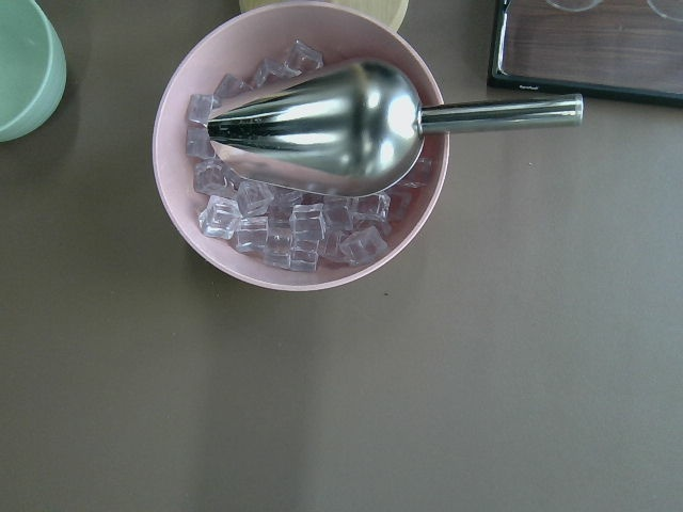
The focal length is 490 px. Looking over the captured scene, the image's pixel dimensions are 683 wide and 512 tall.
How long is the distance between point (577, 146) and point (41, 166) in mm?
464

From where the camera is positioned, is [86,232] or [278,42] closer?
[278,42]

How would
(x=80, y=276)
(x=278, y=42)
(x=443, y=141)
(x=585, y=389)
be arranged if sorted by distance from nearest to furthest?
(x=443, y=141)
(x=278, y=42)
(x=585, y=389)
(x=80, y=276)

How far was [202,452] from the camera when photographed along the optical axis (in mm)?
403

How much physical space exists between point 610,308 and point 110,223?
424mm

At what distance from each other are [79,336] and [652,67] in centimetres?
53.1

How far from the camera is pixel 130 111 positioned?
0.436 metres

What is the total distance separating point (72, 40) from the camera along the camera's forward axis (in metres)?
0.446

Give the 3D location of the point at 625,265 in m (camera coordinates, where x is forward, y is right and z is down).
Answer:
(0.400, 0.230, 0.009)

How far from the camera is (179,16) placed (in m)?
0.443

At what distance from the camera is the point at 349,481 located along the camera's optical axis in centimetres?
39.4

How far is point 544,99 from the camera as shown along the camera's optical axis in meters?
0.288

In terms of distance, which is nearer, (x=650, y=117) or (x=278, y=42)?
(x=278, y=42)

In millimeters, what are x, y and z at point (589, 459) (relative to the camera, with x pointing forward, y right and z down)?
(386, 194, 161)

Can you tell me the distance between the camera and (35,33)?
1.376 ft

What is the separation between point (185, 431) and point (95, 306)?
0.428 feet

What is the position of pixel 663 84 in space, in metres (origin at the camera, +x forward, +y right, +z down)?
(0.407, 0.265, -0.141)

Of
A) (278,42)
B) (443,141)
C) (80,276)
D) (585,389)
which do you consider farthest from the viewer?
(80,276)

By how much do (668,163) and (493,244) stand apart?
159mm

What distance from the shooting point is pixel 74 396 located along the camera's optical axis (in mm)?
413

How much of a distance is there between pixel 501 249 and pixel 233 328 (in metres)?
0.232

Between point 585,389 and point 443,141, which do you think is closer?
point 443,141

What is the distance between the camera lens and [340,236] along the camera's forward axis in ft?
1.176
